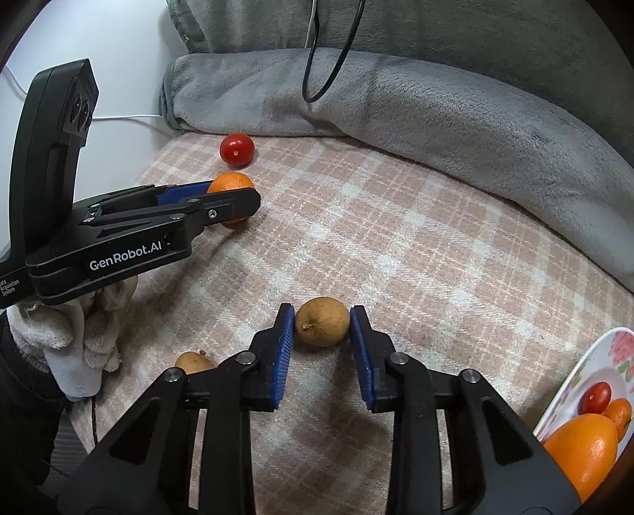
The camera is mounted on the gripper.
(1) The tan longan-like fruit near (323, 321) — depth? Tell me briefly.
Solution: I'd estimate 4.2 in.
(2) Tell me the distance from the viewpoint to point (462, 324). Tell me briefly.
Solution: Estimated at 4.4 in.
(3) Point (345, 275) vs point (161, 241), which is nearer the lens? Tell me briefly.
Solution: It's point (161, 241).
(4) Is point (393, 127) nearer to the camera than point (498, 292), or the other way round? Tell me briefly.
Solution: Looks like point (498, 292).
